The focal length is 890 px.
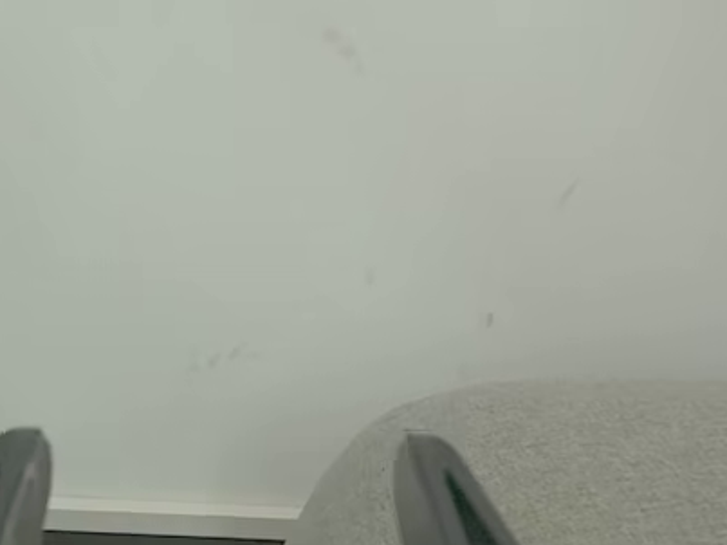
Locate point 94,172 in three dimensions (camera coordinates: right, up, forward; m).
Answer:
(-0.173, 0.065, 0.561)

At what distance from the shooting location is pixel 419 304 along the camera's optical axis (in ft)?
2.073

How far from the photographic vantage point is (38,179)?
55.7 centimetres

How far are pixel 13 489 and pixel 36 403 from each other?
0.577 m

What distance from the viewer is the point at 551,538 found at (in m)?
0.294

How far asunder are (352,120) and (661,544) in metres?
0.352

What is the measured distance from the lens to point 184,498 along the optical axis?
26.56 inches

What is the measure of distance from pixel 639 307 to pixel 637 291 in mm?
13

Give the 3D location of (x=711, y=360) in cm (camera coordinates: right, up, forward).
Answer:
(25.1, -6.6, 68.4)

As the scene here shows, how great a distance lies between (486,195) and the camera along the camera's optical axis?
23.85 inches

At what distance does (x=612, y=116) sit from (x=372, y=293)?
18.6 cm

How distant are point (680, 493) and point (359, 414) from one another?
37.2cm

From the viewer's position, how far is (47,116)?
0.543 meters

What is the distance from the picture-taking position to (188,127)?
1.834 ft

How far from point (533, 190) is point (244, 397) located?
24.5 cm

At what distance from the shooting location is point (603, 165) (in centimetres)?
60.9

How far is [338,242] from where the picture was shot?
605 mm

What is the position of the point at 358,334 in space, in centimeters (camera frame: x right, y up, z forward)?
(-0.6, -4.4, 63.5)
